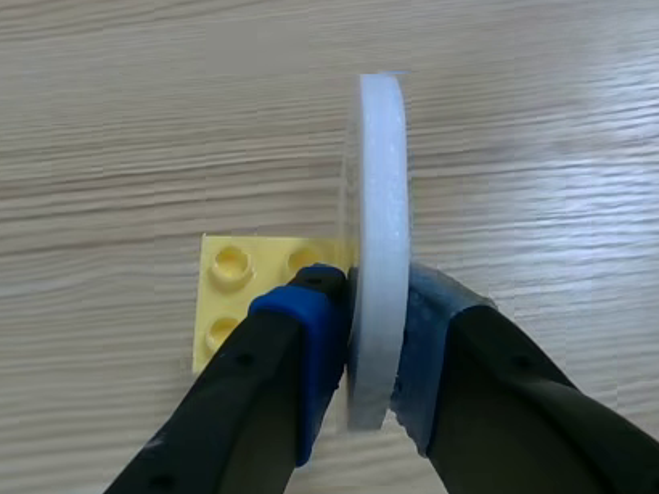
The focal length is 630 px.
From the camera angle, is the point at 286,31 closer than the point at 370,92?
No

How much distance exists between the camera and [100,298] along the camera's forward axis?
0.672 feet

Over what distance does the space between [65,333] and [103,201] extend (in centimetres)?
4.6

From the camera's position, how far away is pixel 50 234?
21.4 centimetres

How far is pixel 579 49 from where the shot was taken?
0.695 ft

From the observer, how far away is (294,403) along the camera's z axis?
9.8 centimetres

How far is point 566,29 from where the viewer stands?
0.215 m

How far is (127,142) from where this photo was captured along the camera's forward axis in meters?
0.222

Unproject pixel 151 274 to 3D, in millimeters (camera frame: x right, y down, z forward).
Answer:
(-58, 9, 205)

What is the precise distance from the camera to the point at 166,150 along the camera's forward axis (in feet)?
0.717

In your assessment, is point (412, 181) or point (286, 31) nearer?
point (412, 181)

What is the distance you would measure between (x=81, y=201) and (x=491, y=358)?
0.560 feet

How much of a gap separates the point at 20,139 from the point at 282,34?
0.102m

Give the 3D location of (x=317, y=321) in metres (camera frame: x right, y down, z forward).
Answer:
(-0.002, 0.012, 0.102)

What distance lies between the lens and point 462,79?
0.700ft

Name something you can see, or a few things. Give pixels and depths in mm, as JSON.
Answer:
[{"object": "white disc", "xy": [376, 216], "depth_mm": 96}, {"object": "yellow brick", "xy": [230, 298], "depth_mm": 157}]

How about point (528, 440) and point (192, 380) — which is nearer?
point (528, 440)

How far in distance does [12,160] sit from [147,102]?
0.175 ft
